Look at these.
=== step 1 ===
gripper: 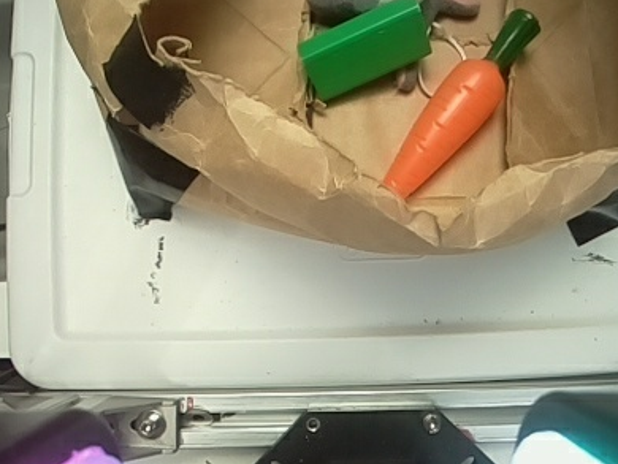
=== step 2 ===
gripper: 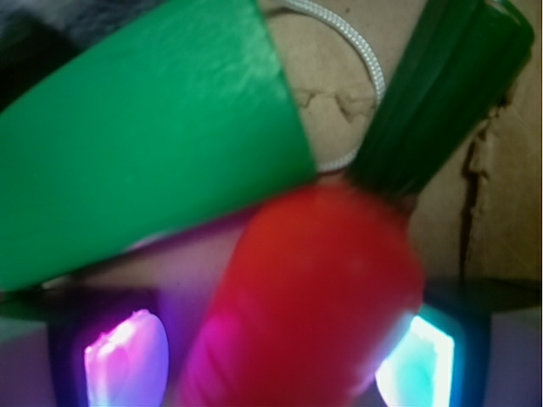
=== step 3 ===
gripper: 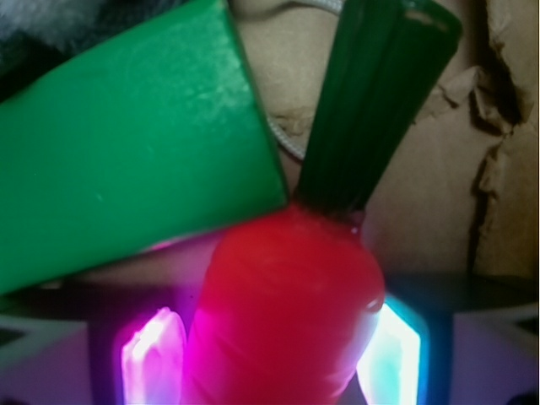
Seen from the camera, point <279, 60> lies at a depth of six centimetres.
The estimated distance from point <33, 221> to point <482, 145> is eleven centimetres.
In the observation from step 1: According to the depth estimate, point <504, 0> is twenty-nine centimetres from the camera.
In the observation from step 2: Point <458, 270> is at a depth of seven centimetres.
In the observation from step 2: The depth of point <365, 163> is six centimetres.
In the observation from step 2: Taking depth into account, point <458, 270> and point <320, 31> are seven centimetres apart.
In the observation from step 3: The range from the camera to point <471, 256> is seven centimetres.
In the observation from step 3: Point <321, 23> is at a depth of six centimetres.
